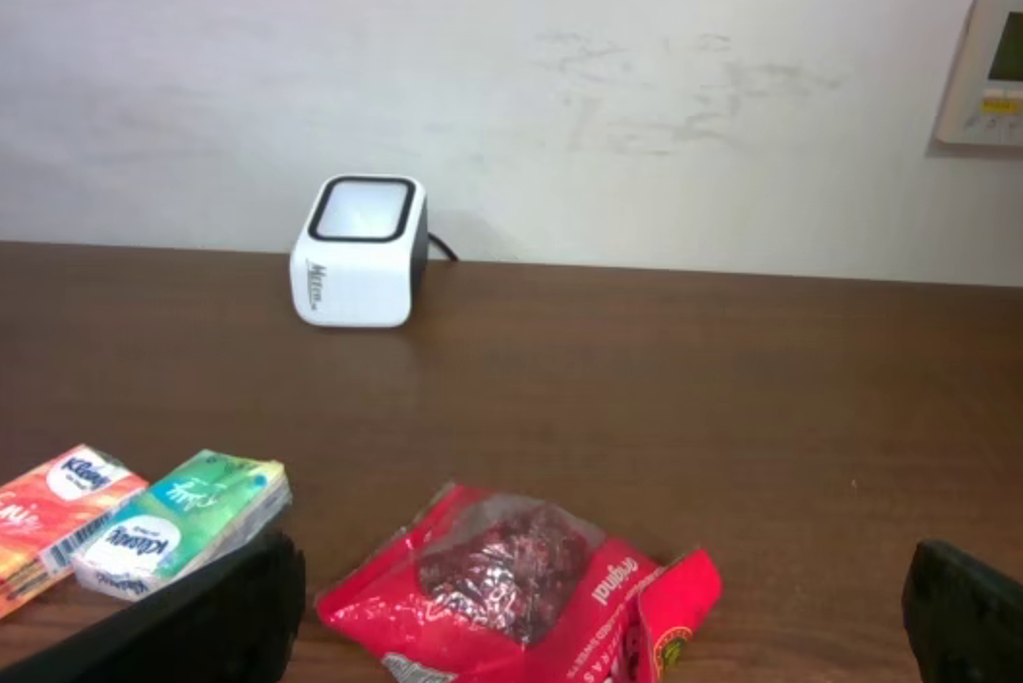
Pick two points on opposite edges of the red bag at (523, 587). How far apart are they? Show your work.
Physical span ~ 16.3 cm
Endpoints: (335, 587), (720, 587)
Apparent span = 720 - 335 = 385 px
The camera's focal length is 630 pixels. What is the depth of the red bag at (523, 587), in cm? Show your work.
Depth = focal length * physical span / apparent span = 630 * 16.3 / 385 = 26.7 cm
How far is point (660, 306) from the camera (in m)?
0.560
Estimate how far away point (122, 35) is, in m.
0.525
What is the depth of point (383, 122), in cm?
56.3
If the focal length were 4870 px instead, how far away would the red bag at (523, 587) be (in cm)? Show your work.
Depth = focal length * physical span / apparent span = 4870 * 16.3 / 385 = 206.2 cm
